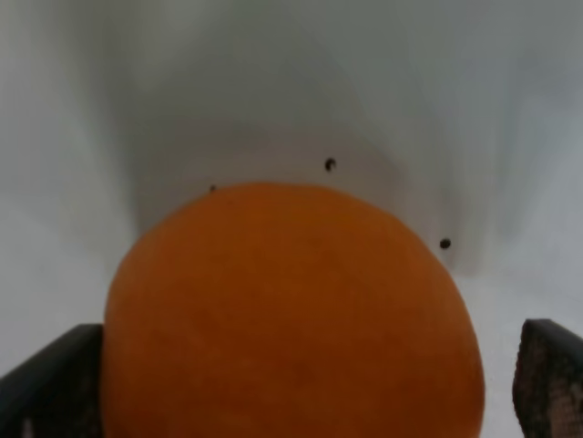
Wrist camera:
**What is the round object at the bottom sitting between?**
It is between two dark shapes that look like gripper fingers.

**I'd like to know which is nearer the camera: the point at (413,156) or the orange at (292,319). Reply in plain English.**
The orange at (292,319) is nearer.

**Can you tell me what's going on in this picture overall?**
A blurry, rounded orange object fills the lower middle of the view, against a pale grey surface with a few small dark specks. Dark shapes, probably the gripper's fingers, show at the lower left and lower right edges.

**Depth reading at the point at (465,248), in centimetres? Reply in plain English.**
The camera is 15.4cm from the point at (465,248).

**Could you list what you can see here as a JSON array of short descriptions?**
["rounded orange object", "pale grey surface", "small dark specks", "dark gripper-like shape at lower left", "dark gripper-like shape at lower right"]

